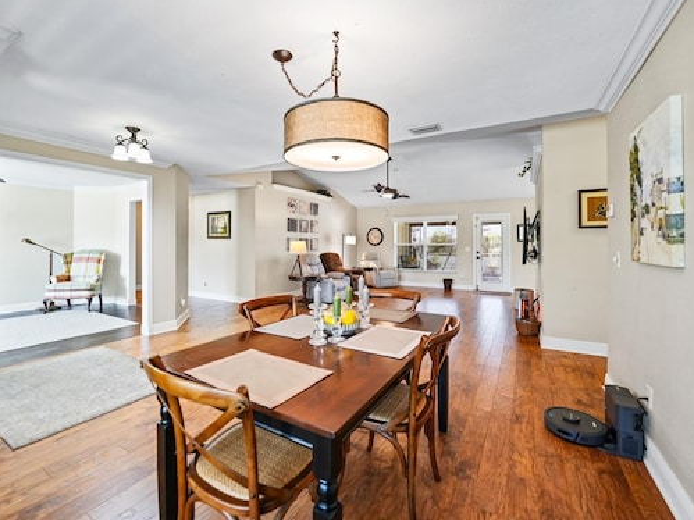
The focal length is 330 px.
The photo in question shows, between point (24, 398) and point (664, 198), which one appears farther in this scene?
point (24, 398)

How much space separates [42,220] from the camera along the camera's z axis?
6.01 meters

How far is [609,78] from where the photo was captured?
2.41 metres

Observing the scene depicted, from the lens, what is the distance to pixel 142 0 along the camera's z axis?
5.04ft

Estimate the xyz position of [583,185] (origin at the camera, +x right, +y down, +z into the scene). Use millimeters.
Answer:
(2596, -830, 3769)

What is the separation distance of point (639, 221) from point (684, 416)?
3.49 feet

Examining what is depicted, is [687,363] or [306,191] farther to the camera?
[306,191]

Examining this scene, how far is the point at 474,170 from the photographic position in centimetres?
711

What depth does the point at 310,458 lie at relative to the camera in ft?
4.04

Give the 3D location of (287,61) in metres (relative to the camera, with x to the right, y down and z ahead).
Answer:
(-0.40, -1.29, 2.10)

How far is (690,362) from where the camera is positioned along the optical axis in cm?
154

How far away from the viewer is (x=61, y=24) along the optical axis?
5.54ft

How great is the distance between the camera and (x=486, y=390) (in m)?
2.91

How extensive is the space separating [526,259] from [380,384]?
536cm

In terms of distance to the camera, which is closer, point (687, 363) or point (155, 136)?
point (687, 363)

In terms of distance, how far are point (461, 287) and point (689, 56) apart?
8059mm

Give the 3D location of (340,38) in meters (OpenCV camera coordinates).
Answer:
(-0.05, -1.29, 1.89)

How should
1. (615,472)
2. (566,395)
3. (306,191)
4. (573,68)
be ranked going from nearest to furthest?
(615,472)
(573,68)
(566,395)
(306,191)

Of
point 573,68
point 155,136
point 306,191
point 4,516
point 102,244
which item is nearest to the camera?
point 4,516

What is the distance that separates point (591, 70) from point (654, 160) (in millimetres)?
963

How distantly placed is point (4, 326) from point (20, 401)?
3187 millimetres

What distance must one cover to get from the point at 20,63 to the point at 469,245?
8.95m

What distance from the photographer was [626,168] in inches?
90.1
